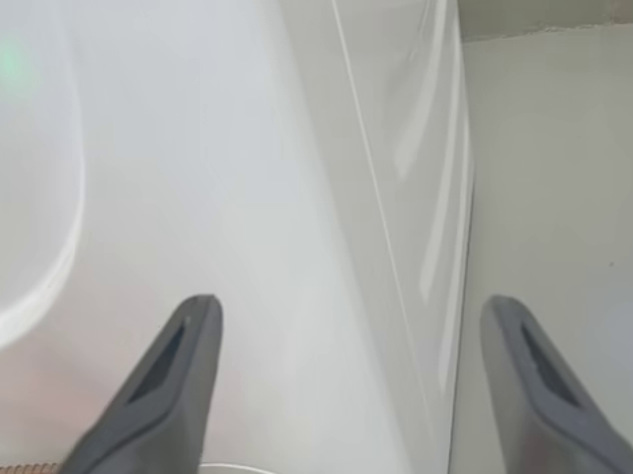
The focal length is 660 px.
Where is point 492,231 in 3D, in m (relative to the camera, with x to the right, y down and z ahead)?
(0.168, -0.006, 0.623)

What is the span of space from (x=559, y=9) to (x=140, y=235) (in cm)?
74.8

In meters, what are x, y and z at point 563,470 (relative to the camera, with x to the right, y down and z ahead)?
(0.027, 0.026, 0.072)

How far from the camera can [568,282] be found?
55.7 cm

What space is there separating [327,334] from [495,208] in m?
0.43

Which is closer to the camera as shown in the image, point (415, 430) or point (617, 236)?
point (415, 430)

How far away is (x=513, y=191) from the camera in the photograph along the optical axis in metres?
0.66

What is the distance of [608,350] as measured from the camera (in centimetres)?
50.0

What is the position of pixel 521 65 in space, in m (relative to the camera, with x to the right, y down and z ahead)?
(0.266, -0.223, 0.833)

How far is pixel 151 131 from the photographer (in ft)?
0.69

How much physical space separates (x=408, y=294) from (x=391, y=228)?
4.8 cm

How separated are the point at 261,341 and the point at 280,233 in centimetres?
6.6

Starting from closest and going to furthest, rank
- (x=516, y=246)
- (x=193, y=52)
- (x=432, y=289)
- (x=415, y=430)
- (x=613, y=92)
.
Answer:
(x=193, y=52), (x=415, y=430), (x=432, y=289), (x=516, y=246), (x=613, y=92)

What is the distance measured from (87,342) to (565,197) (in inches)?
19.03

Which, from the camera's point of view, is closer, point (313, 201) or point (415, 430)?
point (313, 201)

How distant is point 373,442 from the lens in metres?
0.31

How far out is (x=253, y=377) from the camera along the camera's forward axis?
297mm

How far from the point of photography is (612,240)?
1.896 feet

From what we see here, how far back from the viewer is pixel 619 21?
825 millimetres

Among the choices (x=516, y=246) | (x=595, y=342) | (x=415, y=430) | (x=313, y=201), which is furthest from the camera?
(x=516, y=246)

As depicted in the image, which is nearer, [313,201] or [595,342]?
[313,201]

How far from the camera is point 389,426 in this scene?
30.1 cm

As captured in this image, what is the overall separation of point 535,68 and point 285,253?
0.69 metres
